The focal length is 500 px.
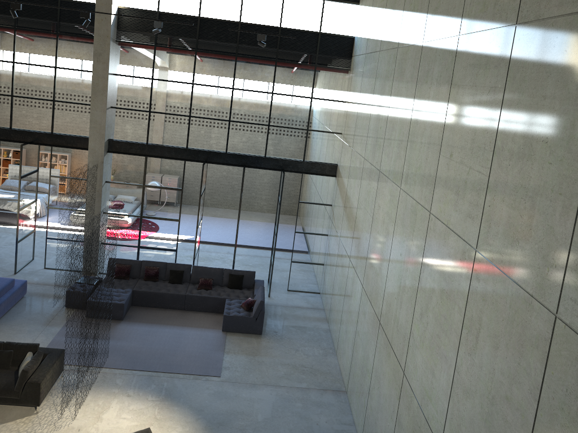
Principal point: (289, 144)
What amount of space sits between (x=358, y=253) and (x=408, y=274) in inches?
124

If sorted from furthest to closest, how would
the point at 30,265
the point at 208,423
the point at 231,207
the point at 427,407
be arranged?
the point at 231,207 > the point at 30,265 > the point at 208,423 > the point at 427,407

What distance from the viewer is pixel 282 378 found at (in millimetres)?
10143

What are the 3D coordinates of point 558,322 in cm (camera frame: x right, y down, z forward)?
(200, 132, 367)

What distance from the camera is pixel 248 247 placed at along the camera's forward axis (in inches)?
686

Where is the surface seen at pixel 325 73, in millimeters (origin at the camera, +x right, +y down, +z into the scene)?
(1009, -1945, 13512)

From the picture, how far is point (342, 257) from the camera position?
38.4 ft

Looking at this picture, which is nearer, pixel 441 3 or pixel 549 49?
pixel 549 49

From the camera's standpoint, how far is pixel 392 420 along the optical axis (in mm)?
7051

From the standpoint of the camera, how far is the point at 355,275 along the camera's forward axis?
10.2m

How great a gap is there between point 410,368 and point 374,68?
6151mm

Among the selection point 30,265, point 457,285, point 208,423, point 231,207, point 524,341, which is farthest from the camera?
point 231,207

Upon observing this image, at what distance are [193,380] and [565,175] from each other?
8.39 m

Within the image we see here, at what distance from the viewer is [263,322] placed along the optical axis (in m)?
12.3

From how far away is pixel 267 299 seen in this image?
13591 mm

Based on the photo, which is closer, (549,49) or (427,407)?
(549,49)

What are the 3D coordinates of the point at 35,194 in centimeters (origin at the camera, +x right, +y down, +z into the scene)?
(-715, 143, 1395)

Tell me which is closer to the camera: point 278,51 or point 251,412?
point 251,412

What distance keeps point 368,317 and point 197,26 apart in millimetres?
8479

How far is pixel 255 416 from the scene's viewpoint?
351 inches

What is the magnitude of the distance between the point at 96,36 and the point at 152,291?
6585 millimetres

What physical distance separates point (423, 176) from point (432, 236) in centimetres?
92

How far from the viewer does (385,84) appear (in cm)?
957
